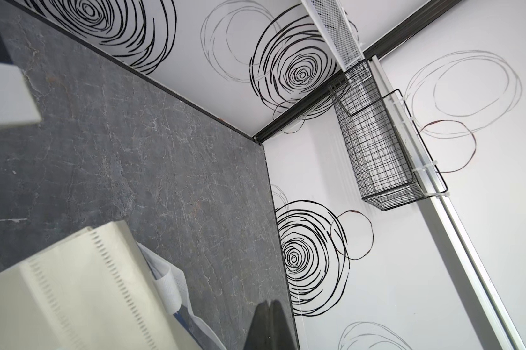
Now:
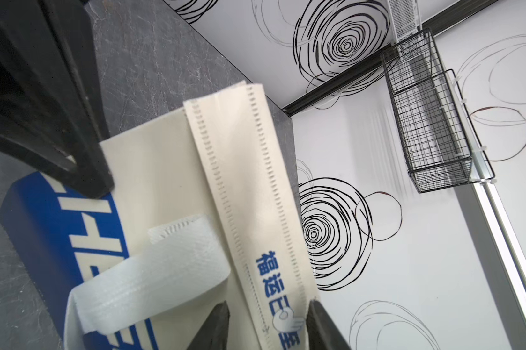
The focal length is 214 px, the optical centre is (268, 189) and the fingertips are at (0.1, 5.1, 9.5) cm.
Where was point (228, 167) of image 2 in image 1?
[77, 312]
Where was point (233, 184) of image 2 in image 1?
[84, 327]
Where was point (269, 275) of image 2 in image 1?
out of view
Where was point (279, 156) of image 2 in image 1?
[143, 282]
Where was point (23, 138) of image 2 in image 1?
out of view
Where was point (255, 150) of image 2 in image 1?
[110, 287]
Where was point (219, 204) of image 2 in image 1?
[71, 349]
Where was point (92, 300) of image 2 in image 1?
out of view
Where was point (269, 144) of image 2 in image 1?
[125, 279]
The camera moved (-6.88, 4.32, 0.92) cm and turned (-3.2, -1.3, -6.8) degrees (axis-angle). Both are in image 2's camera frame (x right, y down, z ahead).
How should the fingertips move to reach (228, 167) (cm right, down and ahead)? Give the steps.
In image 1: (77, 312)
Lens distortion: small
Corrected for the turn = (77, 312) rotated by (3.2, 1.3, 6.8) degrees = (79, 273)
Disparity in x = 79 − 228 = -149 px
Pixels from centre = 79 − 268 = -189 px
Depth = (focal length × move right − pixels from centre × move ahead) ÷ disparity = (214 × (-6.88) − (-189) × 0.92) ÷ (-149) = (-1472.32 − (-173.88)) ÷ (-149) = -1298.44 ÷ (-149) = 8.7 cm
Right of the camera = (x − centre x) × depth ÷ focal length = (228 − 268) × 8.7 ÷ 214 = -1.6 cm
Down from the camera = (y − centre y) × depth ÷ focal length = (167 − 189) × 8.7 ÷ 214 = -0.9 cm
Offset = (right, down, depth) − fingertips = (-1.6, -0.9, 8.7) − (0.1, 5.1, 9.5) = (-1.7, -6.0, -0.8) cm
Is that point where the fingertips would close? no
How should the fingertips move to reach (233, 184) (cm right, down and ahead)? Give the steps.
In image 1: (84, 327)
Lens distortion: small
Corrected for the turn = (84, 327) rotated by (3.2, 1.3, 6.8) degrees = (84, 287)
Disparity in x = 84 − 233 = -149 px
Pixels from centre = 84 − 268 = -184 px
Depth = (focal length × move right − pixels from centre × move ahead) ÷ disparity = (214 × (-6.88) − (-184) × 0.92) ÷ (-149) = (-1472.32 − (-169.28)) ÷ (-149) = -1303.04 ÷ (-149) = 8.7 cm
Right of the camera = (x − centre x) × depth ÷ focal length = (233 − 268) × 8.7 ÷ 214 = -1.4 cm
Down from the camera = (y − centre y) × depth ÷ focal length = (184 − 189) × 8.7 ÷ 214 = -0.2 cm
Offset = (right, down, depth) − fingertips = (-1.4, -0.2, 8.7) − (0.1, 5.1, 9.5) = (-1.5, -5.3, -0.8) cm
Is that point where the fingertips would close? no
